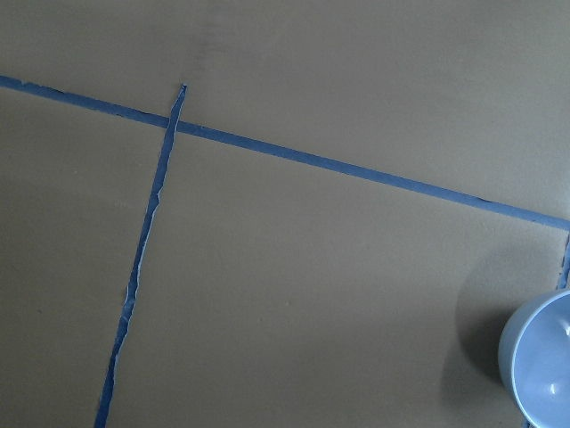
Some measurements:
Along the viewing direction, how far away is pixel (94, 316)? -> 0.368m.
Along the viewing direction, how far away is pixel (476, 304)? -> 0.399m.
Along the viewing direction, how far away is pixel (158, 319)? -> 0.373m.
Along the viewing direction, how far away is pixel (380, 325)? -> 0.391m.
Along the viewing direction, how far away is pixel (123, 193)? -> 0.370m.
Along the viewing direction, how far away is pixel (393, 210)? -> 0.391m.
